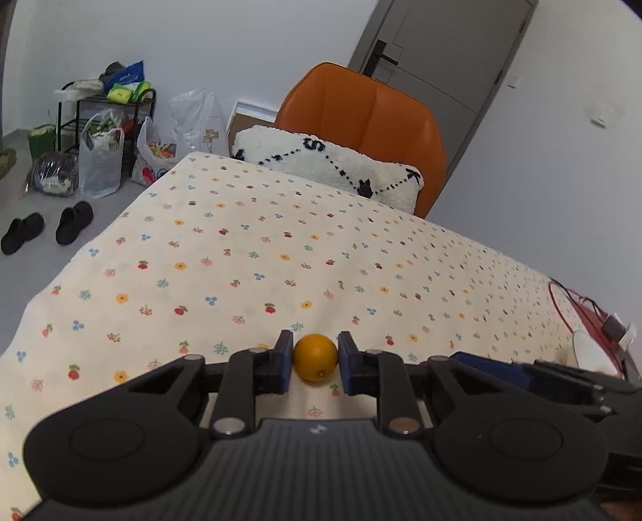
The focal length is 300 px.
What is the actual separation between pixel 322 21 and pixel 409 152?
42.58 inches

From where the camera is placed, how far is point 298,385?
151mm

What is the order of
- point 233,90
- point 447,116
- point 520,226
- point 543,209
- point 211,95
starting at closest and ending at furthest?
point 543,209 < point 520,226 < point 211,95 < point 233,90 < point 447,116

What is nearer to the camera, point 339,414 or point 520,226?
point 339,414

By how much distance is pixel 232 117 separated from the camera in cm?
143.3

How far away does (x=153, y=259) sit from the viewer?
178 mm

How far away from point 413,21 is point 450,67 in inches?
13.72

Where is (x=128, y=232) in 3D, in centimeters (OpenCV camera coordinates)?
(-13.6, -2.6, 18.4)

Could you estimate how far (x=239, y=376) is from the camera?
3.33 inches

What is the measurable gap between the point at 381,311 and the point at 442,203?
71.23 inches

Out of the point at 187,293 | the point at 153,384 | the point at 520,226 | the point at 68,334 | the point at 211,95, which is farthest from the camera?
the point at 211,95

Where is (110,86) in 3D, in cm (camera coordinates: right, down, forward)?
(-112.7, -99.2, 110.9)

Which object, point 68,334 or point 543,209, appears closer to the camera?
point 68,334

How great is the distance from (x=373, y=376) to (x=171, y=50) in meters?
1.85

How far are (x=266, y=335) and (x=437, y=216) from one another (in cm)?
188.3

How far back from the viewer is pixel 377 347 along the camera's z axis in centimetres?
19.3

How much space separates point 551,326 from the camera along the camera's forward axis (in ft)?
1.09

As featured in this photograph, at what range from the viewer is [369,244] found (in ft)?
0.97

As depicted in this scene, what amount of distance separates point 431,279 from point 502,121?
1.64 meters

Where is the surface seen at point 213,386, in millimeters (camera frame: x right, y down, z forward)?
(-36, 42, 95)

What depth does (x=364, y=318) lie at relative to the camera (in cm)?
21.1

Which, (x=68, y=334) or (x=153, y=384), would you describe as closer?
(x=153, y=384)

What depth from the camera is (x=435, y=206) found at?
1.88m
